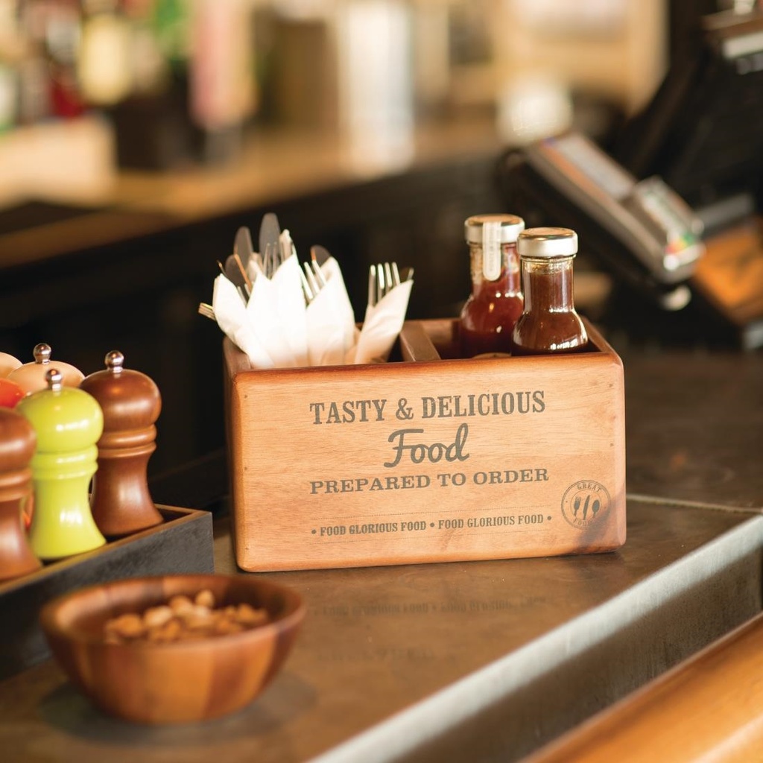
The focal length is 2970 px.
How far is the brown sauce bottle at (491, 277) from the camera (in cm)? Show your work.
Opposite edges: (496, 214), (487, 353)
Actual span ≈ 10.1 cm
Apparent span = sqrt((496 - 487)^2 + (353 - 214)^2) = 139 px
Depth = focal length * actual span / apparent span = 2970 * 10.1 / 139 = 215.8 cm
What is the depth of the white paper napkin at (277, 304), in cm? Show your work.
Opposite edges: (292, 254), (301, 366)
Actual span ≈ 7.9 cm
Apparent span = sqrt((301 - 292)^2 + (366 - 254)^2) = 112 px
Depth = focal length * actual span / apparent span = 2970 * 7.9 / 112 = 209.5 cm
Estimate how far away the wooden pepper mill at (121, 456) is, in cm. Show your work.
Opposite edges: (118, 351), (133, 533)
Actual span ≈ 12.1 cm
Apparent span = sqrt((133 - 118)^2 + (533 - 351)^2) = 183 px
Depth = focal length * actual span / apparent span = 2970 * 12.1 / 183 = 196.4 cm
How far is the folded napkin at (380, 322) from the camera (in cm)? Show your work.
Opposite edges: (400, 283), (372, 363)
Actual span ≈ 6.1 cm
Apparent span = sqrt((400 - 372)^2 + (363 - 283)^2) = 85 px
Depth = focal length * actual span / apparent span = 2970 * 6.1 / 85 = 213.1 cm
